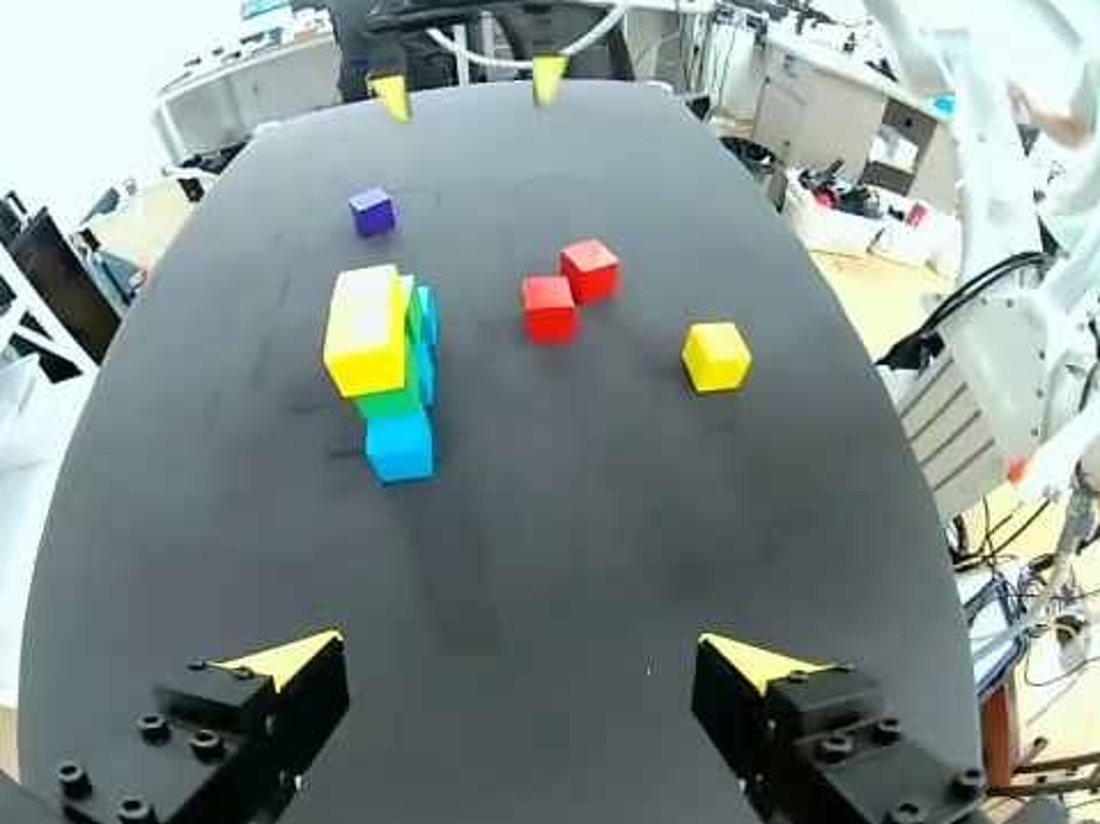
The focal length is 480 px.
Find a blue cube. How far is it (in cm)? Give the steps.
Pixel: (396, 441)
Edges: (365, 453), (431, 443)
Span in pixels = √((431 - 365)² + (453 - 443)²) = 67 px
Real span ≈ 3.4 cm
Distance = focal length × real span / span in pixels = 480 × 3.4 / 67 = 24.4 cm
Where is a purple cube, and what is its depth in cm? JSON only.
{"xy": [370, 207], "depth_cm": 35.7}
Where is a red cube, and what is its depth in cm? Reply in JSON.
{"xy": [545, 294], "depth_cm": 28.9}
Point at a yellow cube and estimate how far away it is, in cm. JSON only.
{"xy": [717, 356], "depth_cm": 26.0}
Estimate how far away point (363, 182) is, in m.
0.438
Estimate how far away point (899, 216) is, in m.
1.451
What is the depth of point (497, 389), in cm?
29.3
